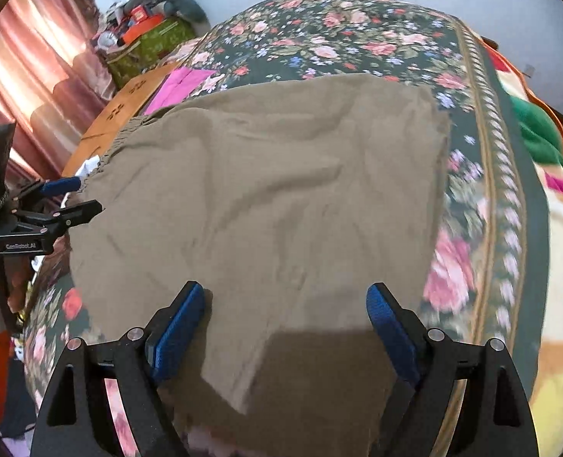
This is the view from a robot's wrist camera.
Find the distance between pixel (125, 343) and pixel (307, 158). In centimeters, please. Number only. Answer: 16.3
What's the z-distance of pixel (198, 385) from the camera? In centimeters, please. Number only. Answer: 9.8
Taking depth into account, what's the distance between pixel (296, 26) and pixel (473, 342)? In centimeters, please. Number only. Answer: 66.1
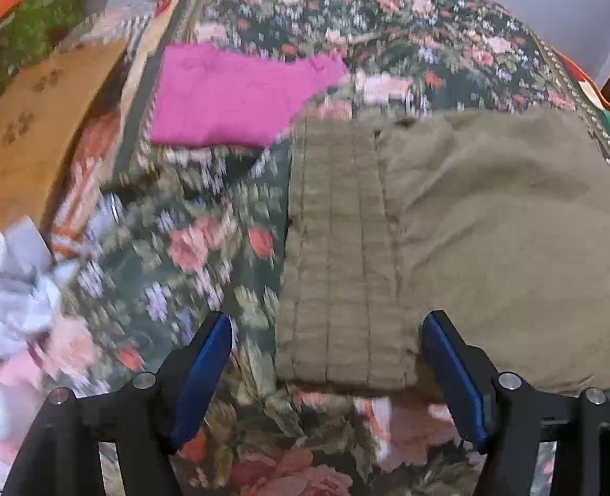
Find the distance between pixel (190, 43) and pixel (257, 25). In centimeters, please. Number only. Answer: 11.8
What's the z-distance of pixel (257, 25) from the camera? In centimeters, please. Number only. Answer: 42.9
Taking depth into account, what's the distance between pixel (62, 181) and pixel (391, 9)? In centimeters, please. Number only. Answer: 63.8
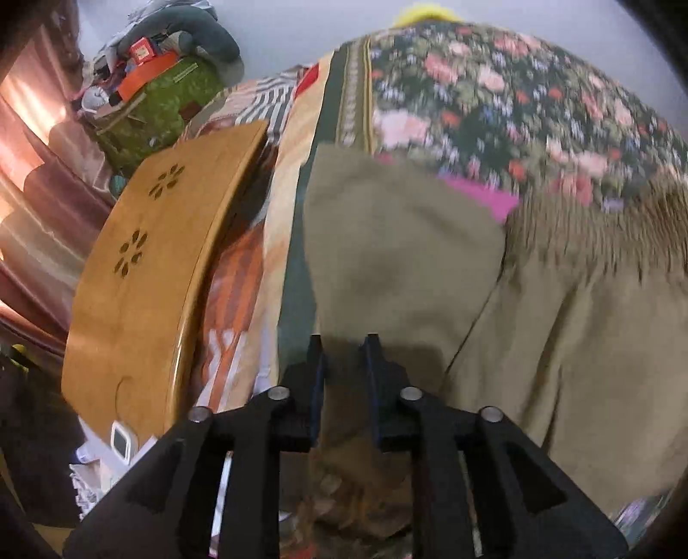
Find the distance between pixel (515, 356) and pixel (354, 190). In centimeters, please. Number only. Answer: 11.5
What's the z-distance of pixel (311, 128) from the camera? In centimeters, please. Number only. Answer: 25.7
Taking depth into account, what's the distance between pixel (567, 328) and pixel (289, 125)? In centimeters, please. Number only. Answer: 35.2
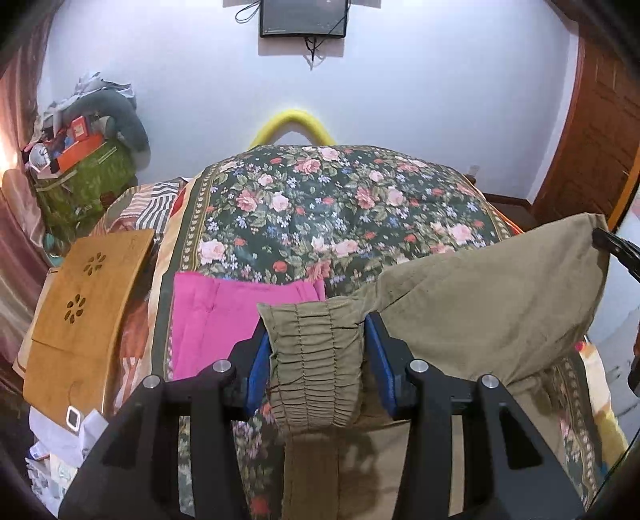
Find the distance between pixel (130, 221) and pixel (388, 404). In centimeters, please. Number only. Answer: 78.6
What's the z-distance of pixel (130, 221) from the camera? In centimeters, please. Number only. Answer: 56.2
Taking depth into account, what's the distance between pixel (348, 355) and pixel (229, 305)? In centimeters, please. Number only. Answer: 30.1
